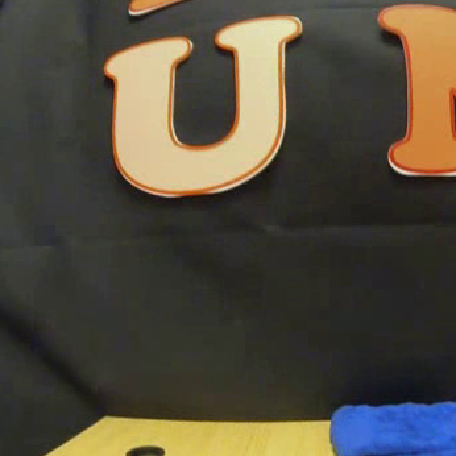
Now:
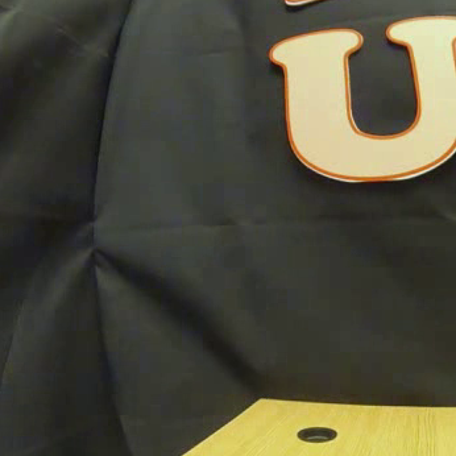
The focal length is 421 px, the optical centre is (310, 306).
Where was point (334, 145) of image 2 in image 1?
[153, 158]
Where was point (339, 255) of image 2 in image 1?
[159, 271]
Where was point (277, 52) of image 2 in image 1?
[111, 64]
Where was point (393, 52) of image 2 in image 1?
[220, 57]
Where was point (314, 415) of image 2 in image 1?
[149, 434]
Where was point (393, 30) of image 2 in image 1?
[222, 35]
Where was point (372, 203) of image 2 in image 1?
[194, 217]
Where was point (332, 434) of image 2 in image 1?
[161, 453]
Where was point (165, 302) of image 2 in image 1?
[4, 323]
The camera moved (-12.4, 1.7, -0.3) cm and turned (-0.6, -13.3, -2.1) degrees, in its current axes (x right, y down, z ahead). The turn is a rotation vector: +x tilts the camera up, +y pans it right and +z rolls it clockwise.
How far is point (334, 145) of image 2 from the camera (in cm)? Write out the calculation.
In image 1: (153, 158)
Lens distortion: too large to triangulate
Depth by eye ≈ 60.0 cm
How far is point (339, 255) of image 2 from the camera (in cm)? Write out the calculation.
In image 1: (159, 271)
Lens distortion: too large to triangulate
Depth by eye ≈ 64.0 cm
